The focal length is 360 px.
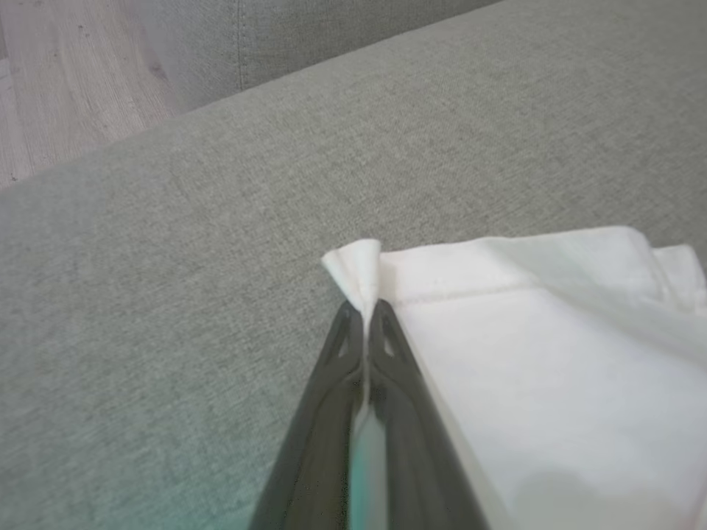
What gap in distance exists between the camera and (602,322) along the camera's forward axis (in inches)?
3.79

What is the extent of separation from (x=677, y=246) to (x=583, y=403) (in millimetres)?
62

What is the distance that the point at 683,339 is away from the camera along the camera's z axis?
92 mm

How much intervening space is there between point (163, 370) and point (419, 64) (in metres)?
0.152

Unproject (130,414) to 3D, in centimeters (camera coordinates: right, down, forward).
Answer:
(-5.7, 3.8, 9.1)

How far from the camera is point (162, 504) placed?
3.21 inches

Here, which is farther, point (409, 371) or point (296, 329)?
point (296, 329)

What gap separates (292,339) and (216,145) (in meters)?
0.084

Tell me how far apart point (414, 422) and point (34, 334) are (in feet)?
0.361

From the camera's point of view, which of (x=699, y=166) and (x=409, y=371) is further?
(x=699, y=166)

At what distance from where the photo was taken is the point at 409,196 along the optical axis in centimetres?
11.7

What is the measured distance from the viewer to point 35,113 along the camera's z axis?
0.614 metres

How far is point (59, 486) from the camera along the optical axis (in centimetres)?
8.4

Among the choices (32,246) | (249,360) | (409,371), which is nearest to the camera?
(409,371)

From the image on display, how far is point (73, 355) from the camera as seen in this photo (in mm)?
98

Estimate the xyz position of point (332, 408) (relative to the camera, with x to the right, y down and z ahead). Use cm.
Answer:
(-0.4, 2.7, 6.7)

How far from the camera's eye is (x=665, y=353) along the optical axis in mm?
91

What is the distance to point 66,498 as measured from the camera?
83mm

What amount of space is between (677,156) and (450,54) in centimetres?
9.8

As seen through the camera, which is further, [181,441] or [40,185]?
[40,185]

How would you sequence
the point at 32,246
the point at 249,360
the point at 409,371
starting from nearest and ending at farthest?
1. the point at 409,371
2. the point at 249,360
3. the point at 32,246

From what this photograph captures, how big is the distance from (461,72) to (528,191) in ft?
0.221

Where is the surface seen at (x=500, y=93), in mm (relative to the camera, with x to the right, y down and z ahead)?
(58, -68, 141)
